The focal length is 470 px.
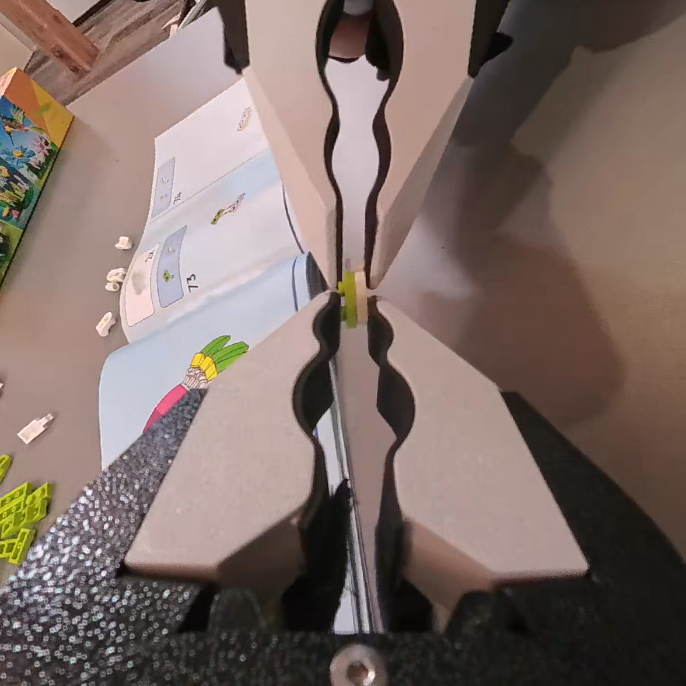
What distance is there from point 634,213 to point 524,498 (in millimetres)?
124

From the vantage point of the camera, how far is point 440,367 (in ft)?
0.34

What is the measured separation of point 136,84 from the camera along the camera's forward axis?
17.81 inches

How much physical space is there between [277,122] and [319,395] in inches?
3.05

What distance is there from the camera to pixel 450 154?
0.21 metres

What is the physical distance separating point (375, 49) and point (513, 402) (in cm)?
13.3

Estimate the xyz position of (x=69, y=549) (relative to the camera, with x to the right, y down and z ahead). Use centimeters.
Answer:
(-3.8, 2.9, 6.6)

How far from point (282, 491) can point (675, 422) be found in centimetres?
10.9

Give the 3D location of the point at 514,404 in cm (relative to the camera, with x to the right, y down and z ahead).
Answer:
(3.4, 1.2, 9.1)

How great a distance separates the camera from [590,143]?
6.75 inches

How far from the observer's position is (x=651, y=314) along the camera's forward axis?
0.450 feet

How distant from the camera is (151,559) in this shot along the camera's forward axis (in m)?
0.07

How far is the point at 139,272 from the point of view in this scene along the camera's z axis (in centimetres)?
27.9

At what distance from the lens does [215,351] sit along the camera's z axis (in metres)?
0.21

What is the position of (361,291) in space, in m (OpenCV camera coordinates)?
(0.006, -0.015, 0.140)

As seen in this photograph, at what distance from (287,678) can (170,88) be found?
460mm

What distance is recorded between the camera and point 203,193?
11.73 inches
